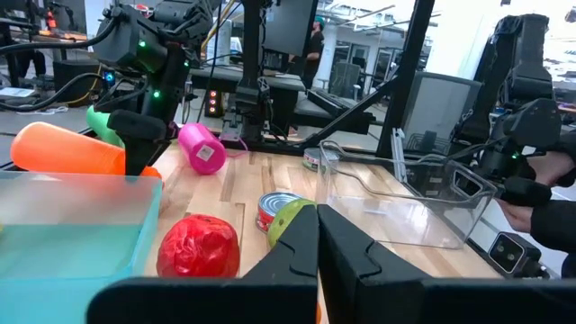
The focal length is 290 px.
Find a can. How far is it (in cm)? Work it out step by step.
Location: (274, 201)
Endpoints: (255, 222), (286, 193)
Size in the image = √((286 - 255)² + (222 - 193)²) = 42 px
Physical size ≈ 6.7 cm
Depth = focal length · physical size / size in the image = 290 · 6.7 / 42 = 46.3 cm
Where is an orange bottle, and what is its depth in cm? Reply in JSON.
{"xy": [78, 154], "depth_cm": 37.9}
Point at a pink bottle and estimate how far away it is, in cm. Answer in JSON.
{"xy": [201, 145], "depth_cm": 54.5}
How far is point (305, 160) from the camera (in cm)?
71.0
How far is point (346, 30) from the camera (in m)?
4.265
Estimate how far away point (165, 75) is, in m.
0.405
